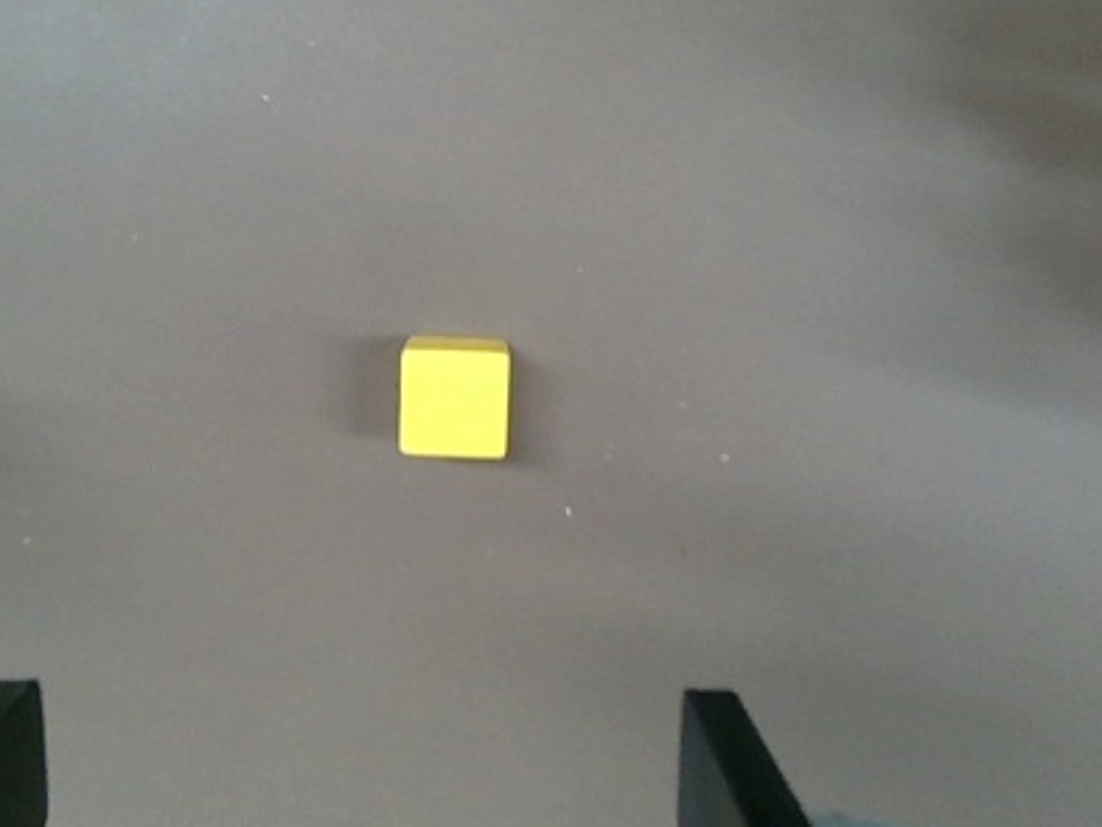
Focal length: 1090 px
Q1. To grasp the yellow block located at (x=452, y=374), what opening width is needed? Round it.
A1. Best guess: 5 centimetres.

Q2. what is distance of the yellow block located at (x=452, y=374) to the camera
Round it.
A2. The depth is 51 centimetres.

